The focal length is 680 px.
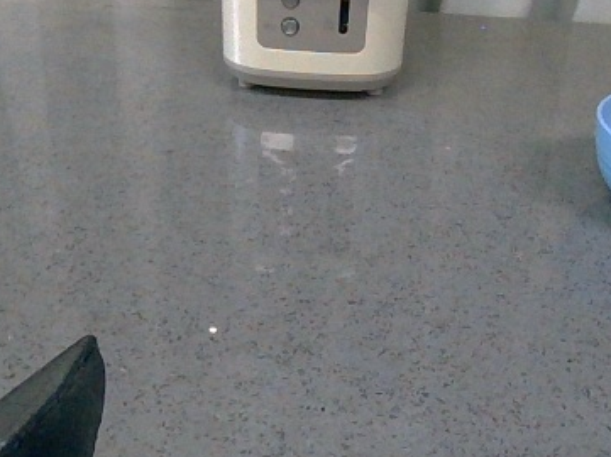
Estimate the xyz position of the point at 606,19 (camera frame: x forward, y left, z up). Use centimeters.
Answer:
(78.4, -35.6, 24.7)

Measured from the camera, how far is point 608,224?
412mm

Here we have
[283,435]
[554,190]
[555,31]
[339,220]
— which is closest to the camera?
[283,435]

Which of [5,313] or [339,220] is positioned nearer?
[5,313]

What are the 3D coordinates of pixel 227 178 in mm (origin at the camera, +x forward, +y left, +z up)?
(450, 51, 33)

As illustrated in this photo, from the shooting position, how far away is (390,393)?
291 mm

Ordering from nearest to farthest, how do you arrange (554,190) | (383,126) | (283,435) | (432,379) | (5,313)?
1. (283,435)
2. (432,379)
3. (5,313)
4. (554,190)
5. (383,126)

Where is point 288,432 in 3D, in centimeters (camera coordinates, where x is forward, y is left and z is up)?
(27.2, 0.7, -8.2)

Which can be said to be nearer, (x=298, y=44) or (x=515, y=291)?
(x=515, y=291)

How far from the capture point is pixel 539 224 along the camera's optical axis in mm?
410

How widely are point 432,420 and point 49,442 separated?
0.22 m

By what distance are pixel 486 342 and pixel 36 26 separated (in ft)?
2.00

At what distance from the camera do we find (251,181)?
0.45 meters

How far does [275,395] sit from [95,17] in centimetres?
59.5

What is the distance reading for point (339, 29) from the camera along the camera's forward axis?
1.694 ft

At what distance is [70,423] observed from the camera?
0.289ft

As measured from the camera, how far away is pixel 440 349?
1.033ft

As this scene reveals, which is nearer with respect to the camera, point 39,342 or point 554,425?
point 554,425

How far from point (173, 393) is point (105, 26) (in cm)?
54.9

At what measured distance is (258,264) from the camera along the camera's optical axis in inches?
14.47

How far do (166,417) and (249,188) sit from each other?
192 millimetres

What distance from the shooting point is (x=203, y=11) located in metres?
0.79

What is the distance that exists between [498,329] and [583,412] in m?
0.06
